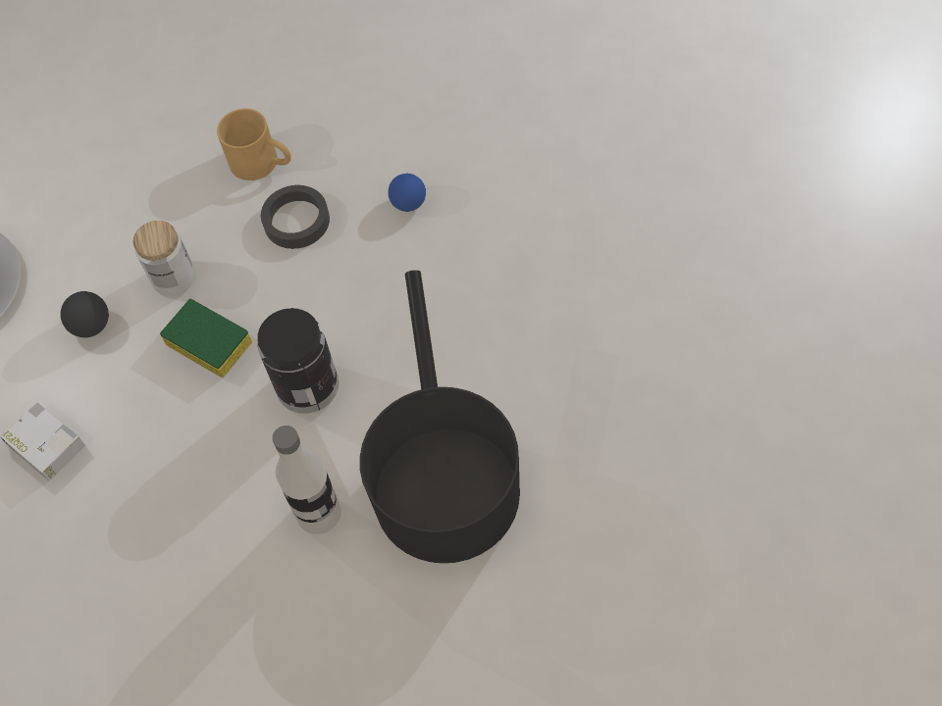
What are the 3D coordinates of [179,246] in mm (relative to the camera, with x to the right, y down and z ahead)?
(-413, -151, 1855)

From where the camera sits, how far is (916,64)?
2038 mm

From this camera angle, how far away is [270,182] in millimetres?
2013

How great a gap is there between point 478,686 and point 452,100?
0.932m

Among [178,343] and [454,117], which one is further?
[454,117]

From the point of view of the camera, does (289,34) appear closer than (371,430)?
No

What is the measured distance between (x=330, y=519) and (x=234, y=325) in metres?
0.334

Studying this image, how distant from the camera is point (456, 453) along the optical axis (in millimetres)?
1760

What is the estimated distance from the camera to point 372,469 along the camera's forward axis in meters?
1.709

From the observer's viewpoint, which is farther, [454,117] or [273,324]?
[454,117]

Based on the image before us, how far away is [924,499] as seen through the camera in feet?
5.529

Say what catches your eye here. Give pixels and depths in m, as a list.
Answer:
- jar (297, 360): 1.686 m
- sponge (206, 337): 1.844 m

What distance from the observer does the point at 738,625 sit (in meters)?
1.622

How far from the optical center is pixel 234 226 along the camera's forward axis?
6.487 ft

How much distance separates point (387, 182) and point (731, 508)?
2.363 ft

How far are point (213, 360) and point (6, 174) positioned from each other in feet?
1.726

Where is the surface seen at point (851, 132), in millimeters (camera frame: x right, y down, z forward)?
(575, -333, 1982)

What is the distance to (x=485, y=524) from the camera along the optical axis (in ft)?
5.290
